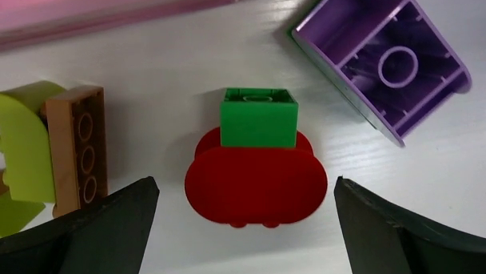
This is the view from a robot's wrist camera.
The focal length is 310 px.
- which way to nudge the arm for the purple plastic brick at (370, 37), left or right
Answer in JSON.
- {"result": "right"}
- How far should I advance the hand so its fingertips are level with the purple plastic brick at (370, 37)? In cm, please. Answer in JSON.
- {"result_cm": 0.7}
